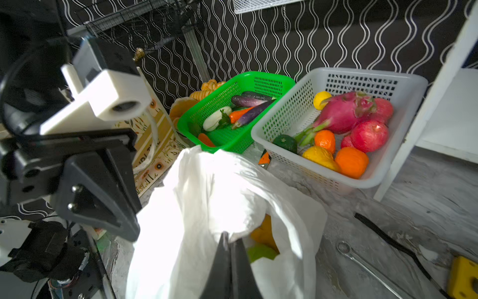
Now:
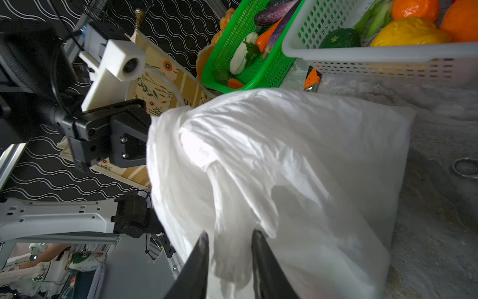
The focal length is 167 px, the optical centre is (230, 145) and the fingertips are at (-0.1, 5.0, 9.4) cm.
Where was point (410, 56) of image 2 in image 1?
[321, 172]
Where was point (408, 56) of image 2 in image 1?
[320, 171]
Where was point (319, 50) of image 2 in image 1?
[273, 145]
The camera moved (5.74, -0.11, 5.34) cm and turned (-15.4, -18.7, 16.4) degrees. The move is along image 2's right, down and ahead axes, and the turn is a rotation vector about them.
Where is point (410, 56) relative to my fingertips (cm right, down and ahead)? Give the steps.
Match in image 1: (321, 172)
Lens distortion: small, but non-square pixels can throw off triangulation
Estimated depth: about 16.7 cm
Right of the camera: about 18.0 cm
Down from the camera: about -8.3 cm
Offset = (right, down, depth) - fingertips = (18.0, -8.3, 16.7) - (-0.1, 5.0, 9.4) = (18.1, -13.3, 7.3) cm
Between the fingers? no
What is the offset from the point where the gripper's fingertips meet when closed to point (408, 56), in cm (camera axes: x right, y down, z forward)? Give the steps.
Match in image 1: (320, 171)
Lens distortion: small, but non-square pixels can throw off triangulation
Estimated depth: about 16.8 cm
Right of the camera: about 18.0 cm
Down from the camera: about -8.4 cm
Offset = (right, down, depth) - fingertips = (18.0, -8.4, 16.8) - (-0.1, 5.0, 9.4) = (18.1, -13.4, 7.4) cm
Between the fingers? no
